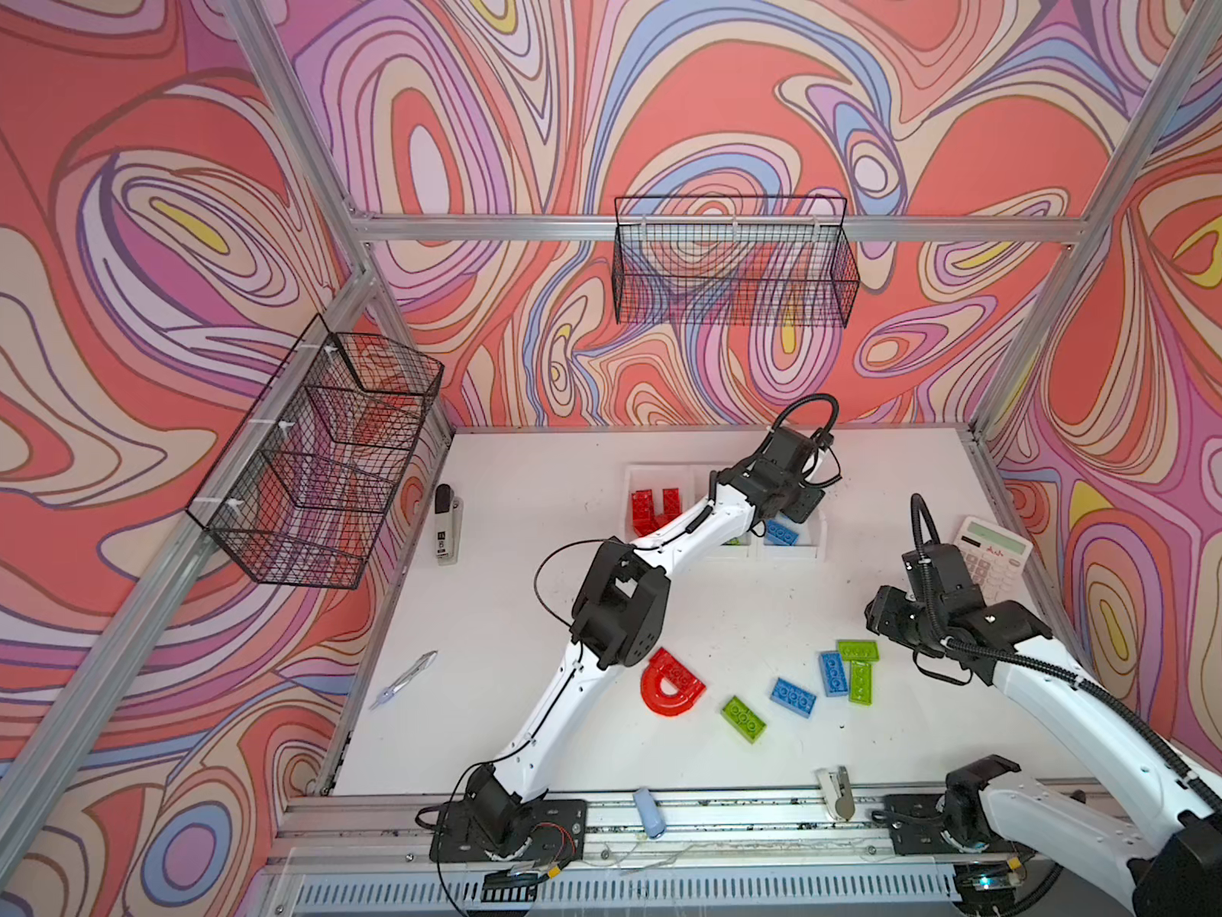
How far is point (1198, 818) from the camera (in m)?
0.41
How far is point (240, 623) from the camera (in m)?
0.70
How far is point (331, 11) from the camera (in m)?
0.72
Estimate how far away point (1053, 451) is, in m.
1.04
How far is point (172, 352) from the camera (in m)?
0.61
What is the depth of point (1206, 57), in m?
0.74
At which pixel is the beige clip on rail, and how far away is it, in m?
(838, 800), 0.753 m
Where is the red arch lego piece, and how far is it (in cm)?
(667, 688), 86.5 cm
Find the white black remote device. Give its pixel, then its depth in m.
(448, 508), 1.041 m
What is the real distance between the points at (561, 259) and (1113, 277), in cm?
91.8
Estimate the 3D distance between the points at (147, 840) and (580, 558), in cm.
51.7
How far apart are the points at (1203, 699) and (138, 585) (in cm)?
125.2
